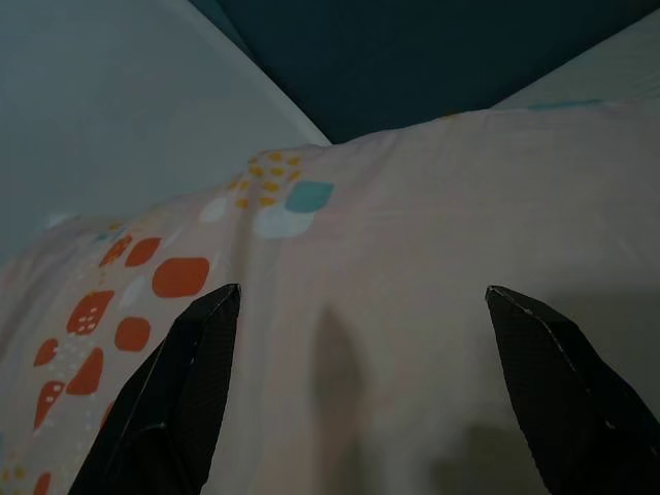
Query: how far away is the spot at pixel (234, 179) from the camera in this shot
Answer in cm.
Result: ~23.7 cm
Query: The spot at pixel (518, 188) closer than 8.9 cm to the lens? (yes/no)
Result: No
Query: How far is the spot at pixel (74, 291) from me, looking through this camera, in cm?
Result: ~24.5 cm
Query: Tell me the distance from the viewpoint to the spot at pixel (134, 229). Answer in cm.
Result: ~25.2 cm
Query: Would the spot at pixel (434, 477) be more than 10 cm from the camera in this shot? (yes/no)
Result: Yes
